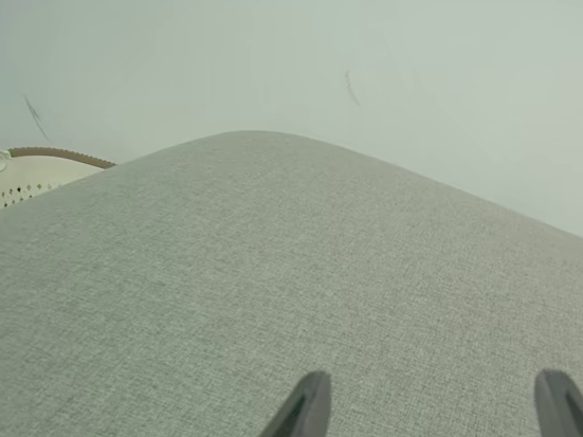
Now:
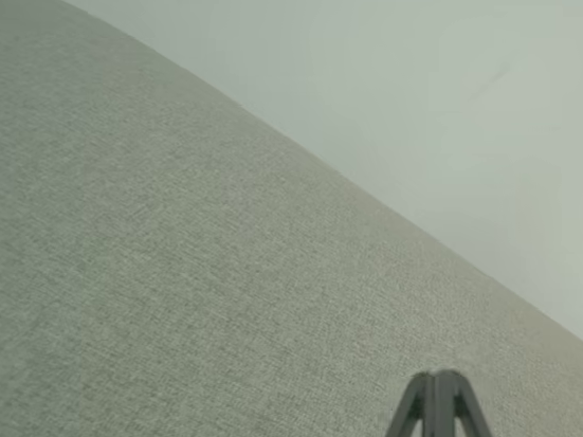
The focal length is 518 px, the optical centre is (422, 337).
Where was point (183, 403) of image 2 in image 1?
[483, 391]
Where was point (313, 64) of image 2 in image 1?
[471, 125]
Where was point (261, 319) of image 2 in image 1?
[511, 329]
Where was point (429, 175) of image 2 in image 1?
out of view
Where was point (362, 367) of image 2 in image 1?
out of view
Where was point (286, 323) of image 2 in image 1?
[528, 330]
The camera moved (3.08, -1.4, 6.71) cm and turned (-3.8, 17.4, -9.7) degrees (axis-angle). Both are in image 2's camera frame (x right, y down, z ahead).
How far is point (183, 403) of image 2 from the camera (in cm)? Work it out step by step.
Same point in image 1: (483, 391)
Lens distortion: small
Without the rotation = (483, 391) rotated by (3.8, -17.4, 9.7) degrees = (318, 353)
Disparity in x = 318 - 183 = 135 px
Pixels from centre = 318 - 422 = -104 px
Depth = (focal length * move right - pixels from centre * move ahead) / disparity = (518 * 3.08 - (-104) * 6.71) / 135 = (1595.44 - (-697.84)) / 135 = 2293.28 / 135 = 17.0 cm
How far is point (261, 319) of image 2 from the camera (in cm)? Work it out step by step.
Same point in image 1: (511, 329)
Lens distortion: small
Without the rotation = (511, 329) rotated by (3.8, -17.4, 9.7) degrees = (356, 296)
Disparity in x = 356 - 261 = 95 px
Pixels from centre = 356 - 422 = -66 px
Depth = (focal length * move right - pixels from centre * move ahead) / disparity = (518 * 3.08 - (-66) * 6.71) / 95 = (1595.44 - (-442.86)) / 95 = 2038.3 / 95 = 21.5 cm
